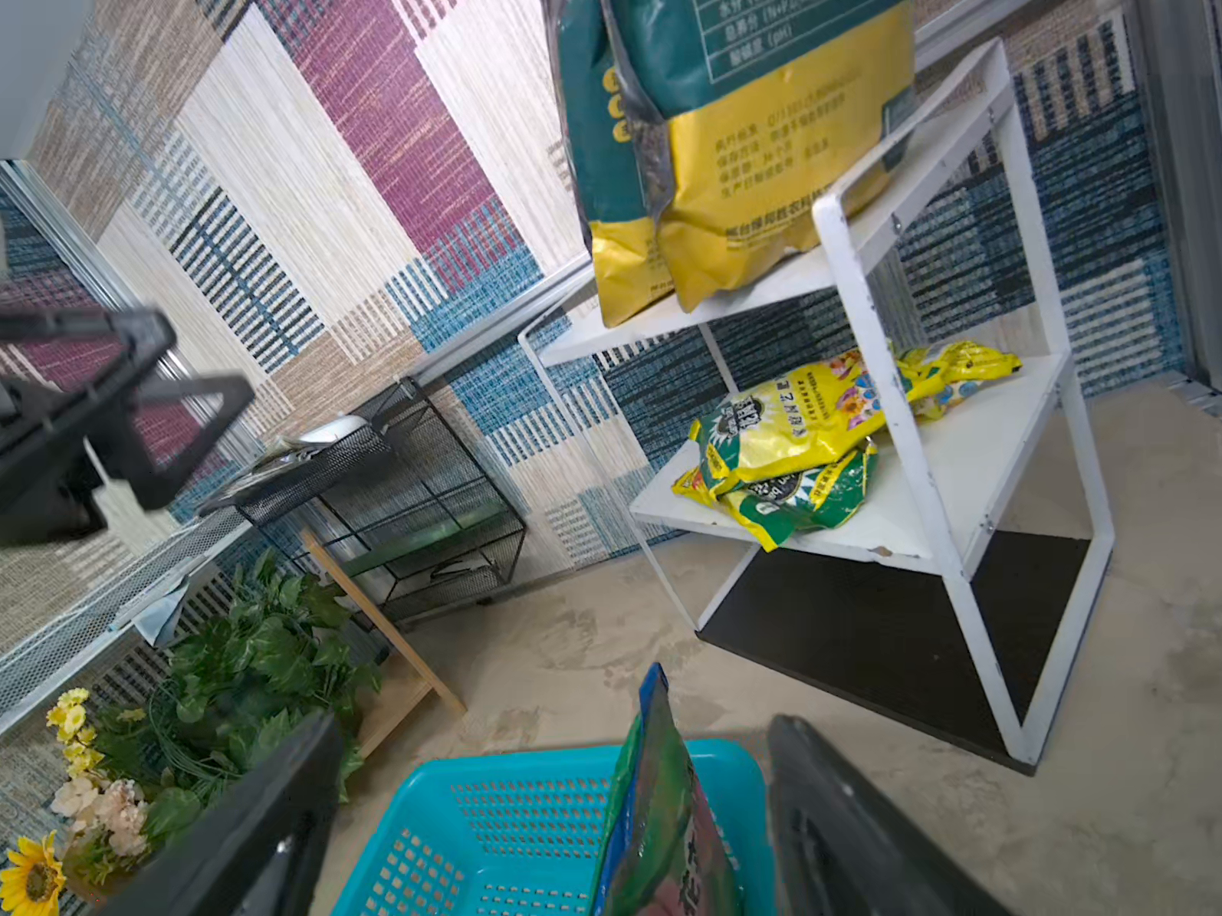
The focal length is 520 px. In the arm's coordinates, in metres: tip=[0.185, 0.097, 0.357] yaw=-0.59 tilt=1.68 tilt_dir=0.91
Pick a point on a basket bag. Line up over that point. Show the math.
Basket bag: at (662, 829)
Spot straight below the gripper: below the picture
Error right in the picture ≈ -0.033 m
Error up in the picture ≈ 0.089 m
Picture right, in the arm's axes = (cos(yaw), sin(yaw)) = (cos(-0.59), sin(-0.59)) = (0.831, -0.556)
Picture up, in the arm's axes = (-sin(yaw), cos(yaw)) = (0.556, 0.831)
Move = error right × picture right + error up × picture up = -0.033 × (0.831, -0.556) + 0.089 × (0.556, 0.831) = (0.022, 0.092) m
Goal = tip + move = (0.185, 0.097) + (0.022, 0.092) = (0.207, 0.189) m
Length of the move = √(0.022² + 0.092²) = 0.095 m
Lined up before the move (within 0.02 m)? 0.095 ≥ 0.02, so no
